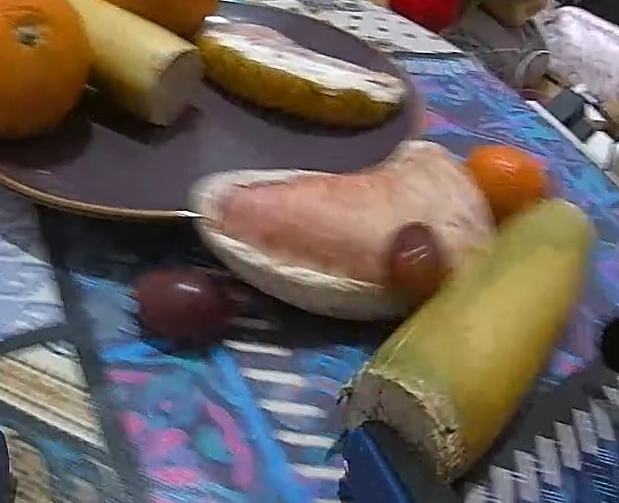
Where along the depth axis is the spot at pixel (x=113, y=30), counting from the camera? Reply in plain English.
Looking through the camera, the spot at pixel (x=113, y=30) is about 19.7 centimetres away.

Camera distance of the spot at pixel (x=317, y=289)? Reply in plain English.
The z-distance from the camera to the spot at pixel (x=317, y=289) is 14.4 centimetres.

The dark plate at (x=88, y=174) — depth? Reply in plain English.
From the look of it, the dark plate at (x=88, y=174) is 17.9 centimetres from the camera.

